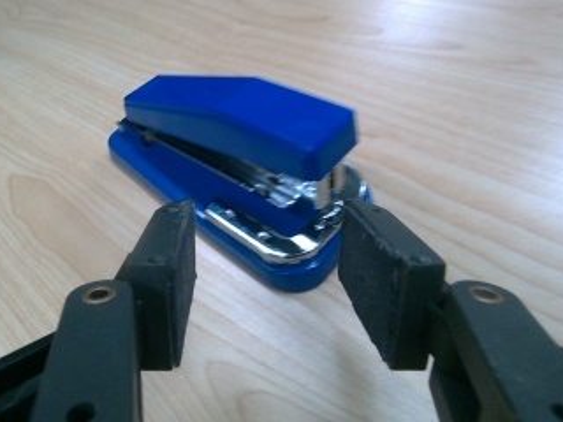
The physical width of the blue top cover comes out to 2.9 centimetres.
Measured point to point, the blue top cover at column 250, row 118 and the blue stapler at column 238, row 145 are 1.1 centimetres apart.
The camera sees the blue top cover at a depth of 12.2 centimetres.
